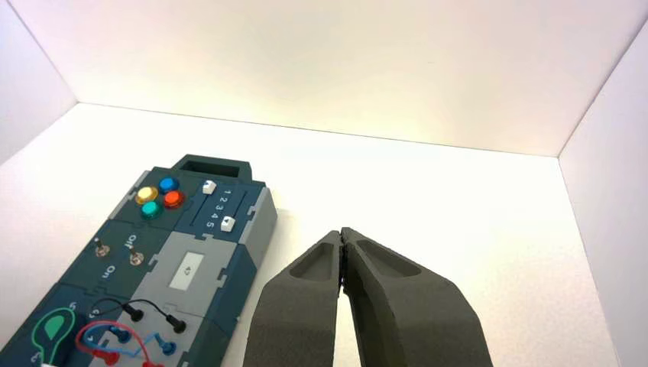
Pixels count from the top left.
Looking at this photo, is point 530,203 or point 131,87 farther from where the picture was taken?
point 131,87
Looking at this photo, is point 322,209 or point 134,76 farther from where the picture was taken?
point 134,76
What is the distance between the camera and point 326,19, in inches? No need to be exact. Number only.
21
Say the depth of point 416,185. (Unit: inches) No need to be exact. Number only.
23
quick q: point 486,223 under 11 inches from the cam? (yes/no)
no
